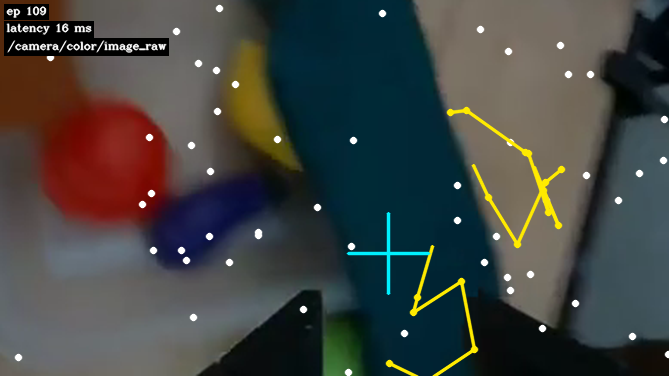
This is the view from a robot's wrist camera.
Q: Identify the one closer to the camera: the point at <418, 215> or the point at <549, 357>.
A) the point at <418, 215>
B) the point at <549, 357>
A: B
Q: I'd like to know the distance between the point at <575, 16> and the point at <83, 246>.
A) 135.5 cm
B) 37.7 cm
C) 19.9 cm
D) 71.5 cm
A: B
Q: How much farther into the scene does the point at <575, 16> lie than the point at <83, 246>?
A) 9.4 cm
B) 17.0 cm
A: B
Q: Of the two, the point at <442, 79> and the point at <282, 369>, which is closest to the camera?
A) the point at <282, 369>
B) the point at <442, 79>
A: A
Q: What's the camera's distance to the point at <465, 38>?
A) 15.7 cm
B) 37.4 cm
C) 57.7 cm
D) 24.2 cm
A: B
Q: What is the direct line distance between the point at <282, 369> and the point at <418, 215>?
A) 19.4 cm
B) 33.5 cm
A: A
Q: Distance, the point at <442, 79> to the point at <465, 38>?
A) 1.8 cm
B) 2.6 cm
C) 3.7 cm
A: C
